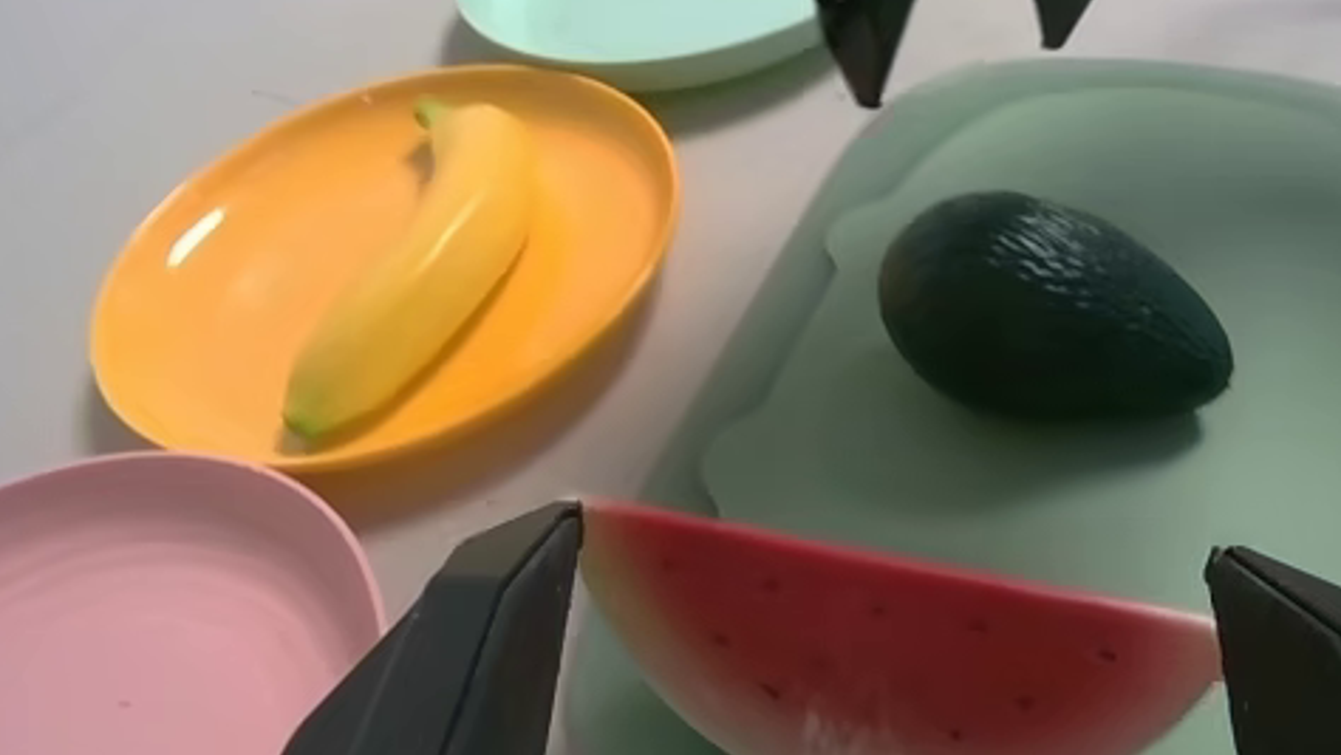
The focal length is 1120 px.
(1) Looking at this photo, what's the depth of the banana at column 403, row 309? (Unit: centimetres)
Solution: 34.3 cm, roughly.
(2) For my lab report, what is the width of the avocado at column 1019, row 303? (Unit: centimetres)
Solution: Best guess: 5.6 cm.
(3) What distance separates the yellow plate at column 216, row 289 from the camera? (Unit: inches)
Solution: Looks like 15.4 in.
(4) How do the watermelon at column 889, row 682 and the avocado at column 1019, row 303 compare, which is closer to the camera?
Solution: the watermelon
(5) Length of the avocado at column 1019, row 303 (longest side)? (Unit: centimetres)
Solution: That's around 8.4 cm.
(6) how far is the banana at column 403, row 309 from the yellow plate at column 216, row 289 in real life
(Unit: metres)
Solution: Around 0.097 m, point to point.
